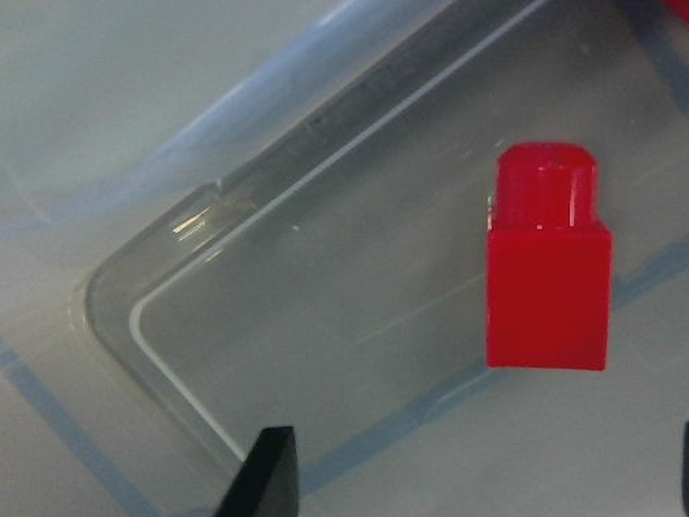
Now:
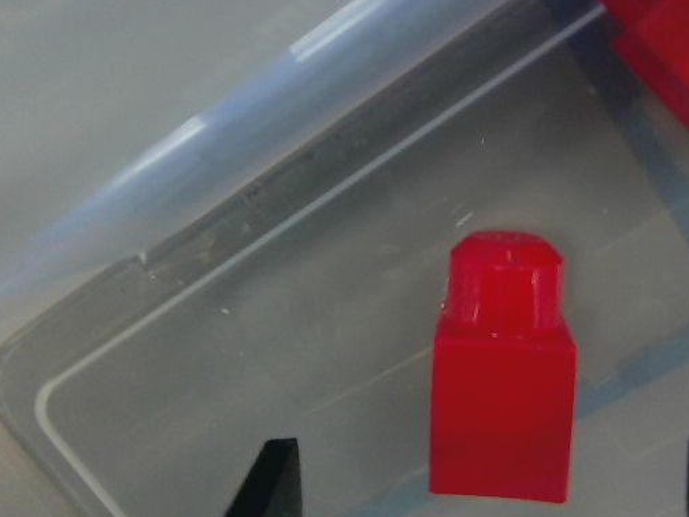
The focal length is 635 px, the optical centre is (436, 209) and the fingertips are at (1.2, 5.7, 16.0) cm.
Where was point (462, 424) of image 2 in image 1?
[515, 304]
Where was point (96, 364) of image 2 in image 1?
[181, 282]
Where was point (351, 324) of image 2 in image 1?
[407, 236]
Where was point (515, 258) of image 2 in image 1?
[555, 160]
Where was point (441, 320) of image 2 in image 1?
[493, 218]
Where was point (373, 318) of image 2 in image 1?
[426, 230]
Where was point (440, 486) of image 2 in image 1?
[496, 359]
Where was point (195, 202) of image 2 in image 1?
[268, 130]
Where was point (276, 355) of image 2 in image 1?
[341, 266]
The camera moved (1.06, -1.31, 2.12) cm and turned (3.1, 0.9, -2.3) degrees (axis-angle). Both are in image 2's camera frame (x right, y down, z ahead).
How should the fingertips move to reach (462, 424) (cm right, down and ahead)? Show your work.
Match in image 1: (515, 304)
Lens distortion: small
With the camera's turn undone = (515, 304) rotated by (-3.1, -0.9, 2.3) degrees = (501, 342)
Shift in y = 342 - 424 = -82 px
Pixels from centre = 342 - 209 = 133 px
Depth = (focal length * move down - pixels from centre * move ahead) / shift = (635 * (-1.31) - 133 * 2.12) / (-82) = (-831.85 - 281.96) / (-82) = -1113.81 / (-82) = 13.6 cm
Right of the camera = (x - centre x) * depth / focal length = (462 - 436) * 13.6 / 635 = 0.6 cm
Down from the camera = (y - centre y) * depth / focal length = (424 - 209) * 13.6 / 635 = 4.6 cm
Offset = (right, down, depth) - fingertips = (0.6, 4.6, 13.6) - (1.2, 5.7, 16.0) = (-0.6, -1.1, -2.4) cm
Between the fingers? maybe
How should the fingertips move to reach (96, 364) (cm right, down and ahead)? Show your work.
Match in image 1: (181, 282)
Lens distortion: small
With the camera's turn undone = (181, 282) rotated by (-3.1, -0.9, 2.3) degrees = (164, 307)
Shift in x = 164 - 96 = 68 px
Pixels from centre = 164 - 436 = -272 px
Depth = (focal length * move right - pixels from centre * move ahead) / shift = (635 * 1.06 - (-272) * 2.12) / 68 = (673.1 - (-576.64)) / 68 = 1249.74 / 68 = 18.4 cm
Right of the camera = (x - centre x) * depth / focal length = (96 - 436) * 18.4 / 635 = -9.9 cm
Down from the camera = (y - centre y) * depth / focal length = (364 - 209) * 18.4 / 635 = 4.5 cm
Offset = (right, down, depth) - fingertips = (-9.9, 4.5, 18.4) - (1.2, 5.7, 16.0) = (-11.1, -1.2, 2.4) cm
Between the fingers? no
